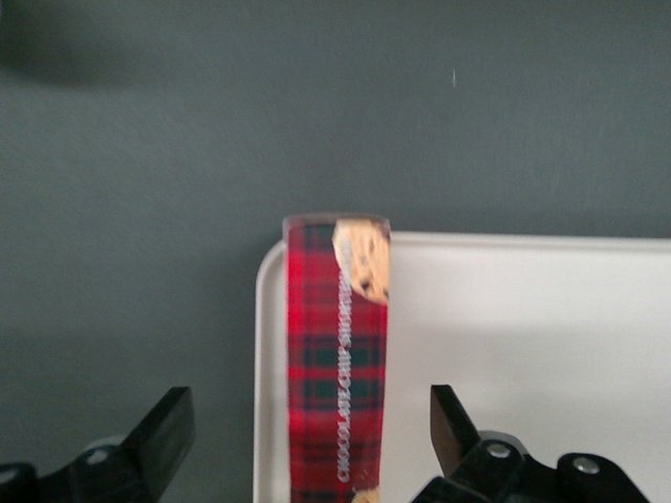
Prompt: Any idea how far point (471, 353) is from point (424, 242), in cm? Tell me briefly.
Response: As the crow flies, point (471, 353) to point (424, 242) is 7.2 cm.

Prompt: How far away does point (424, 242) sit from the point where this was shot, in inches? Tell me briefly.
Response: The z-distance from the camera to point (424, 242) is 9.4 in.

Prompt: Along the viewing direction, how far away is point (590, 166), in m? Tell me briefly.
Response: Looking through the camera, point (590, 166) is about 0.246 m away.

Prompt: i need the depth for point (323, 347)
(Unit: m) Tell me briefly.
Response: From the viewpoint of this photo, point (323, 347) is 0.131 m away.

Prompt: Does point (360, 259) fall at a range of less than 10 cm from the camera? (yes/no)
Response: no

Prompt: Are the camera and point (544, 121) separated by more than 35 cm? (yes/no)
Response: no

